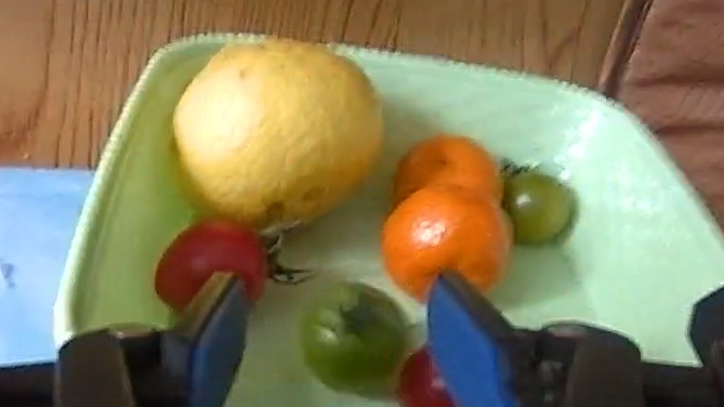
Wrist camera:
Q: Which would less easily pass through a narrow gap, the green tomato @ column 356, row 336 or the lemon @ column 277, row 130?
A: the lemon
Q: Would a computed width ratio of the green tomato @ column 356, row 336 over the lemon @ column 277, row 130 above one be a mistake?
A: yes
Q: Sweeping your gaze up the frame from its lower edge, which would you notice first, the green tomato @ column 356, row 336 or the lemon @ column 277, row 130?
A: the green tomato
